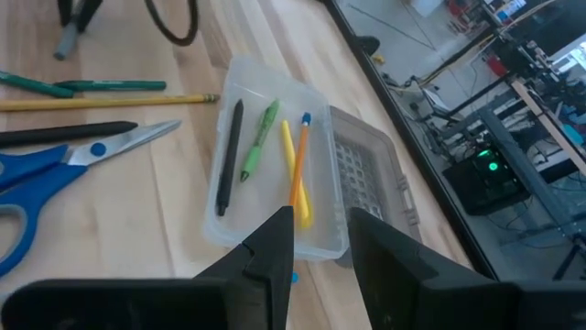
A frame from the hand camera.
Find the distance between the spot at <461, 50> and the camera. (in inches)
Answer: 122 inches.
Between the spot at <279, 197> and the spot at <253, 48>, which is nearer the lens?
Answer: The spot at <279, 197>.
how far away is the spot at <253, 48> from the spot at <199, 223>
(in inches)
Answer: 11 inches.
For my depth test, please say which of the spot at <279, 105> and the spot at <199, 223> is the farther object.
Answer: The spot at <279, 105>.
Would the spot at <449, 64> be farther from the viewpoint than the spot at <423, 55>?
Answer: No.
